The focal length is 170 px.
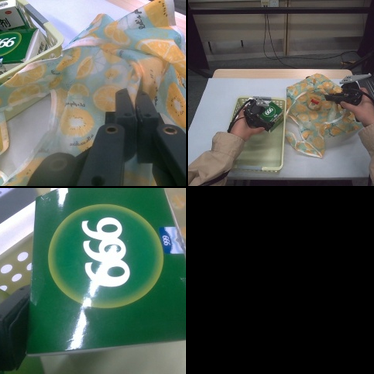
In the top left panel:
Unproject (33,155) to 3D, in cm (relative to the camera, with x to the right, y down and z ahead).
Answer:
(-7.5, 8.0, 22.7)

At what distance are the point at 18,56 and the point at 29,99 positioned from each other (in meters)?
0.07

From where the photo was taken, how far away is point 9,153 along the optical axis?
236mm

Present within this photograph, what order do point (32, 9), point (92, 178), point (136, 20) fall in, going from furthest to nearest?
1. point (32, 9)
2. point (136, 20)
3. point (92, 178)

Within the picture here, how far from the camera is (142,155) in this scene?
79 mm

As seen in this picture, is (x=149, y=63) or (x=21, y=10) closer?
(x=149, y=63)

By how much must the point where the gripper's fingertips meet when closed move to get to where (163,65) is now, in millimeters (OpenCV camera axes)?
(41, -34, 36)

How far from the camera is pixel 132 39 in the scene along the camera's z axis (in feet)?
0.53

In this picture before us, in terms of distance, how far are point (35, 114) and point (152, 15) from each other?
8.35 inches

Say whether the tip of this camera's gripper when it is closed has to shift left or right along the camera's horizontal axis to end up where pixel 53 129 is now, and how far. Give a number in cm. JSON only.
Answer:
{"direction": "left", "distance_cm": 7.4}

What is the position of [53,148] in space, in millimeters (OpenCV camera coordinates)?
(-48, 70, 219)

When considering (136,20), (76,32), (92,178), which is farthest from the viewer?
(76,32)

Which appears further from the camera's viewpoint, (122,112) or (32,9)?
(32,9)

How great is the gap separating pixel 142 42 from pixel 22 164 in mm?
206

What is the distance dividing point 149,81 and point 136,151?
68 millimetres

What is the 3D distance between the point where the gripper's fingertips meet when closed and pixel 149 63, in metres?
0.06

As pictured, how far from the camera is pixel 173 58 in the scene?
0.465 feet

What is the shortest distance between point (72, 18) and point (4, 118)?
10.94 inches

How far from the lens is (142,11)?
16.3 cm

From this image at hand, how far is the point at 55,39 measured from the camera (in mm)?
244

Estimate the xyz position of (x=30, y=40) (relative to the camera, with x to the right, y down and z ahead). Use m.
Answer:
(-0.086, -0.073, 0.248)

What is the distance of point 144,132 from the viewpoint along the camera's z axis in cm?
7.6

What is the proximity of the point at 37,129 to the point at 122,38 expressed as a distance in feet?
0.57

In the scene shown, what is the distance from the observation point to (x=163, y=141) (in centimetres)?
6.0

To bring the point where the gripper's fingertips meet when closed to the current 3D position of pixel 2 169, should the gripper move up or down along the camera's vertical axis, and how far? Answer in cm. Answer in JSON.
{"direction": "down", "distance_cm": 8.7}

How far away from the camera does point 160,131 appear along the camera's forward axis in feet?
0.22

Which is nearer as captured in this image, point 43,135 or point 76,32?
point 43,135
